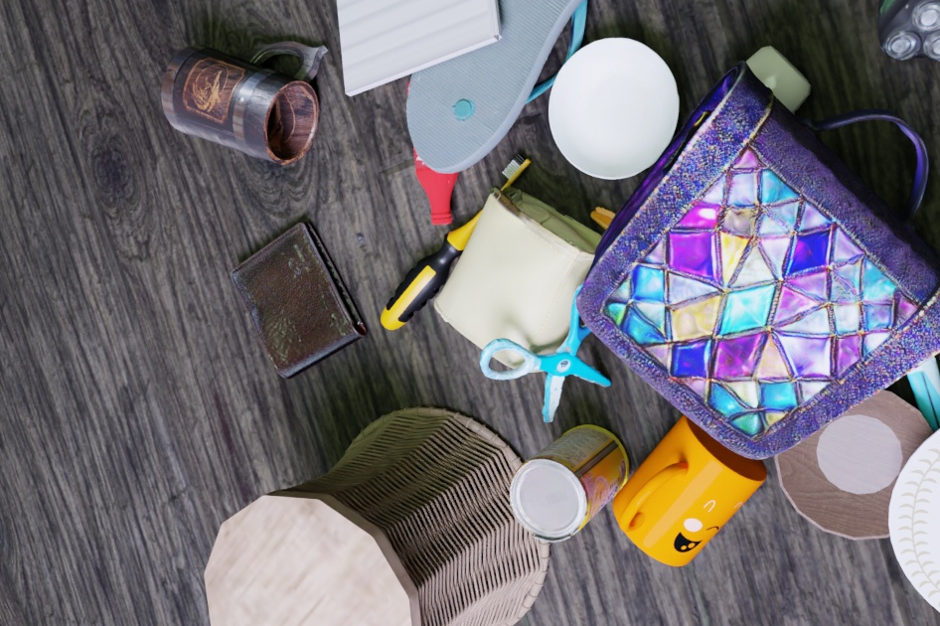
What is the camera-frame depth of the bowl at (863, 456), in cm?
67.5
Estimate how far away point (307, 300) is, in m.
0.832
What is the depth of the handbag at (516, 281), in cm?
73.0
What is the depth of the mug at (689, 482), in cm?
69.0
